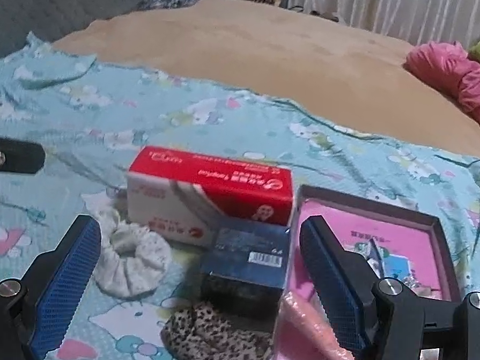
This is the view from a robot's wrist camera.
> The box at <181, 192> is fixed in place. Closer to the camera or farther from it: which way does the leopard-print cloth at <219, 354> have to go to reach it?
farther
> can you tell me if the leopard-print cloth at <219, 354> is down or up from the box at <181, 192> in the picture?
down
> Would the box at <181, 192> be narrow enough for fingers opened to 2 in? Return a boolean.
false
